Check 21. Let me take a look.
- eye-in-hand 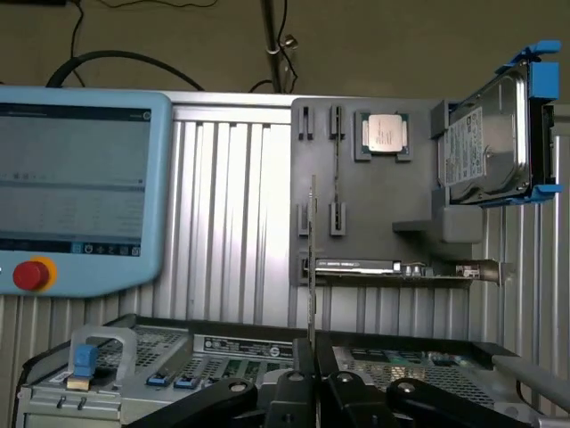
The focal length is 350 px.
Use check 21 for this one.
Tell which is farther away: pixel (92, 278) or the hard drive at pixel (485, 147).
Pixel (92, 278)
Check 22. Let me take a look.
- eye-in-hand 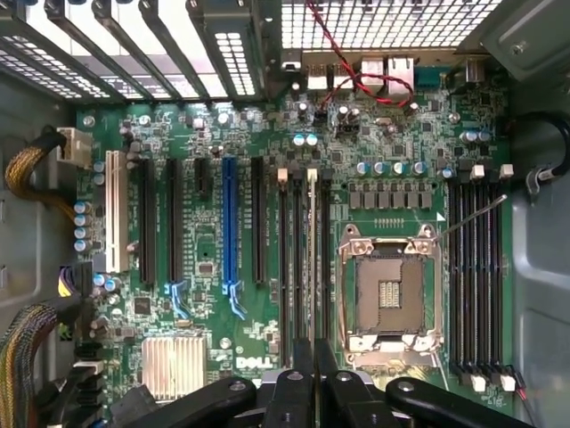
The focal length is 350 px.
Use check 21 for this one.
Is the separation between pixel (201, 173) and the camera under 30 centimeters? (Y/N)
N
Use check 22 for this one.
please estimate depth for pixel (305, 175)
Around 25.7 centimeters
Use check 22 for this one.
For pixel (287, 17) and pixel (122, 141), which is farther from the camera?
Pixel (122, 141)
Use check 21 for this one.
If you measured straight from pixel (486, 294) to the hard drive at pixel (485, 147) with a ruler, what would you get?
Around 19.1 centimeters
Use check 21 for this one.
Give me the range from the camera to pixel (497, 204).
Around 29.8 centimeters
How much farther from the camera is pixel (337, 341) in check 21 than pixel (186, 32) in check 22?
21.7 centimeters
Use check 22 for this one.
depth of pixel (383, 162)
Around 25.8 centimeters
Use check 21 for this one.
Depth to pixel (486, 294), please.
Around 40.1 centimeters
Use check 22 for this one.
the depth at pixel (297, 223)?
Around 25.7 centimeters
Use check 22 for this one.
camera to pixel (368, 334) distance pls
Around 25.5 centimeters
